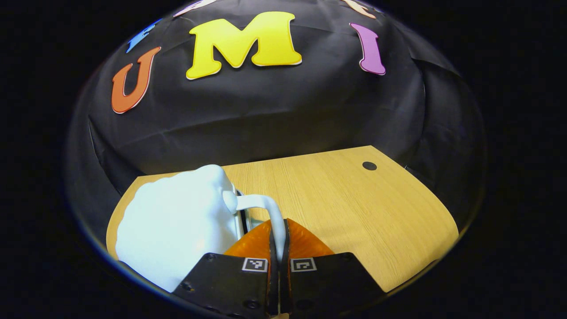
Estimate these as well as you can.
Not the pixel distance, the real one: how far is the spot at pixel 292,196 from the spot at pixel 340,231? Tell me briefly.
I'd say 15.0 centimetres.
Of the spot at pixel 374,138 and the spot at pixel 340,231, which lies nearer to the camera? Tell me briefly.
The spot at pixel 340,231 is closest.
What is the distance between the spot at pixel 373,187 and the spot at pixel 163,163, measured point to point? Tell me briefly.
Straight line: 71.8 centimetres.
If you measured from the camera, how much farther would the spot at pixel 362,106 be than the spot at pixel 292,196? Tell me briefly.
Looks like 7.7 centimetres.
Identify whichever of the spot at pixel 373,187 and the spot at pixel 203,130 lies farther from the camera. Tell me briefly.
The spot at pixel 203,130 is deeper.
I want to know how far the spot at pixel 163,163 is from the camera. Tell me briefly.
Approximately 40.0 centimetres.
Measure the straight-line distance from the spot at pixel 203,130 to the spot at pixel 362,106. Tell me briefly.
About 53.6 centimetres.
